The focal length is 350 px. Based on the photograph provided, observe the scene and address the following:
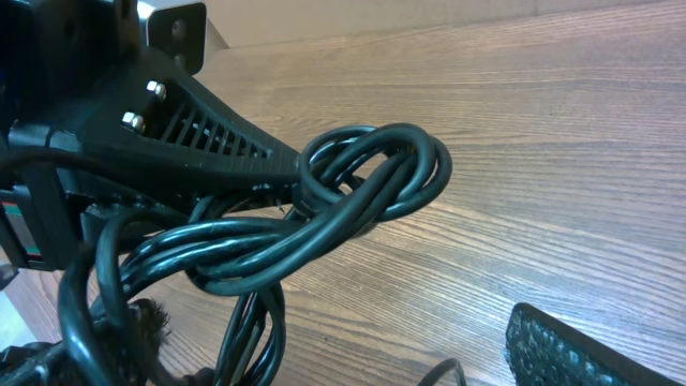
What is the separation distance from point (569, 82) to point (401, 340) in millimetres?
392

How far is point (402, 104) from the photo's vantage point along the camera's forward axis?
56.1 centimetres

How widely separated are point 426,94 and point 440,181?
48.5 centimetres

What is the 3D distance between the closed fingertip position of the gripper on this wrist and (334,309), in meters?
0.33

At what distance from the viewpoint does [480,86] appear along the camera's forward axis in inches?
20.22

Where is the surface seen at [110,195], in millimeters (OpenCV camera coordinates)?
(-75, 1, 113)

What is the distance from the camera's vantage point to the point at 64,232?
11.6 cm

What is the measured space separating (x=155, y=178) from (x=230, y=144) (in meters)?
0.03

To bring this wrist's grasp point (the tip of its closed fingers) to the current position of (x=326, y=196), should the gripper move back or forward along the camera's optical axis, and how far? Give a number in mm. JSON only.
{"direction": "forward", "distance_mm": 21}

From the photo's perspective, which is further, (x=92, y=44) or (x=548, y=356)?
(x=92, y=44)

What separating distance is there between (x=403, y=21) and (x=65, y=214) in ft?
2.29

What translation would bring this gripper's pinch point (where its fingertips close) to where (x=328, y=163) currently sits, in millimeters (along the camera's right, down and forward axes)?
(-4, -46, 41)

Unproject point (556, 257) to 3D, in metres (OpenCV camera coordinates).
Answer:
(0.212, 0.065, 0.338)

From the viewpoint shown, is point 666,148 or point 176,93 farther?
point 666,148

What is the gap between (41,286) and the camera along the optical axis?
0.70 metres

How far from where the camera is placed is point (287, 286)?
17.77 inches

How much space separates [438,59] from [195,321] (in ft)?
1.84

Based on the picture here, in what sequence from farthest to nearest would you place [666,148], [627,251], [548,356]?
[666,148] > [627,251] > [548,356]

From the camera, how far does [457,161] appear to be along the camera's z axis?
1.485 ft

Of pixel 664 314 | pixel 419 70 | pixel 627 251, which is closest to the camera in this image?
pixel 664 314

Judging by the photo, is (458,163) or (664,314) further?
(458,163)

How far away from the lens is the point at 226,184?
0.406 ft

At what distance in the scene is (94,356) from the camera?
6.6 centimetres

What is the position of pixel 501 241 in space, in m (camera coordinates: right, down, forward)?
(0.172, 0.054, 0.371)

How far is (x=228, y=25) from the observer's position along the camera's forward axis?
94.3 centimetres

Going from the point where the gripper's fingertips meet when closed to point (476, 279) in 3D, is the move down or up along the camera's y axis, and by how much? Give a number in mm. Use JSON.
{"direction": "down", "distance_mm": 56}

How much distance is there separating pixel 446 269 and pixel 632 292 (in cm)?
15.9
